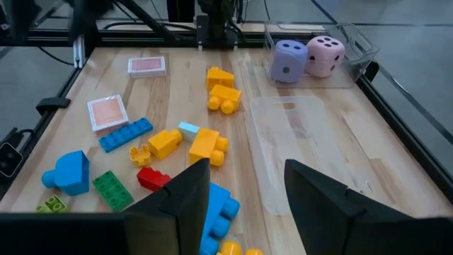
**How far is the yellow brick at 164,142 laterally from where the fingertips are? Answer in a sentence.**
Compared with the fingertips, the yellow brick at 164,142 sits off to the side by 4.7 inches left.

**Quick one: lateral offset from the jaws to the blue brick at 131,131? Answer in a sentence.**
The left/right gap between the gripper fingers and the blue brick at 131,131 measures 7.7 inches left.

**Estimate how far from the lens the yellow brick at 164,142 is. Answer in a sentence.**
Measured from the camera, the yellow brick at 164,142 is 16.0 inches away.

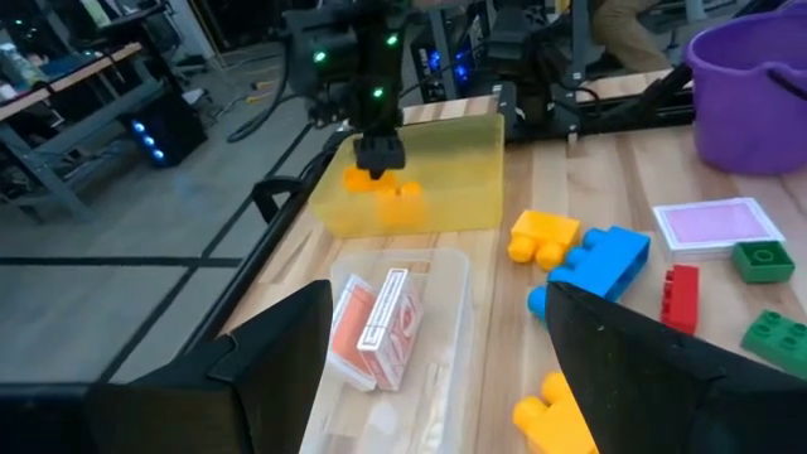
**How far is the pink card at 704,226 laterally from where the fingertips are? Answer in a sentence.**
Compared with the fingertips, the pink card at 704,226 sits off to the side by 11.2 inches right.

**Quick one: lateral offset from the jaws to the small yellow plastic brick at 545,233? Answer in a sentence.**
The left/right gap between the gripper fingers and the small yellow plastic brick at 545,233 measures 5.4 inches right.

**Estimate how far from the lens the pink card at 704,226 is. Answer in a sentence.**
Measured from the camera, the pink card at 704,226 is 15.8 inches away.

